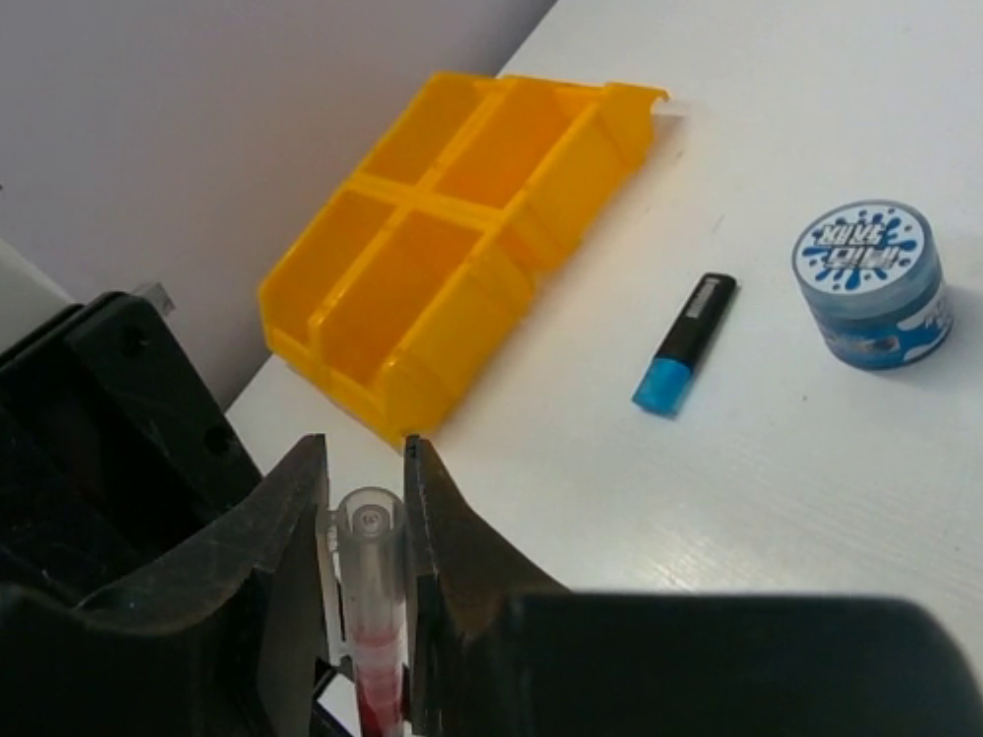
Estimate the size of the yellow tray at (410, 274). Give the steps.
Real size ~ 34.3 cm
Edges: (324, 390), (559, 83)
Size in pixels = sqrt((559 - 324)**2 + (390 - 83)**2) = 387 px
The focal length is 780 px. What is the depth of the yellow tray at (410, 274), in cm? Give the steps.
Depth = focal length * real size / size in pixels = 780 * 34.3 / 387 = 69.1 cm
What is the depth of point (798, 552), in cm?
39.8
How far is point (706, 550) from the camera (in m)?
0.428
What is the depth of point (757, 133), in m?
0.573
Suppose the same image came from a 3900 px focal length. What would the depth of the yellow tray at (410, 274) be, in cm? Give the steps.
Depth = focal length * real size / size in pixels = 3900 * 34.3 / 387 = 345.7 cm
